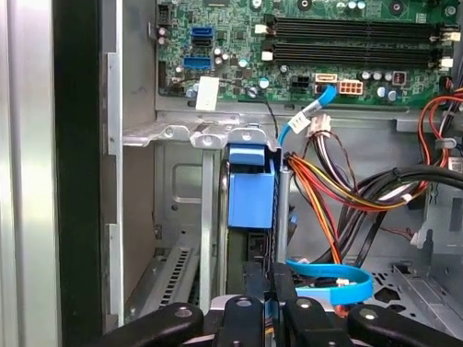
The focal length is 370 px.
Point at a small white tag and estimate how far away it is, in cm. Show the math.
Location: (207, 96)
Edges: (205, 111), (210, 76)
Apparent span = √((210 - 205)² + (111 - 76)²) = 35 px
Actual span ≈ 2.5 cm
Distance = focal length · actual span / apparent span = 370 · 2.5 / 35 = 26.4 cm
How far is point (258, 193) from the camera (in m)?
0.173
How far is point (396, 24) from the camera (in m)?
0.290
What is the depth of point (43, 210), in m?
0.343
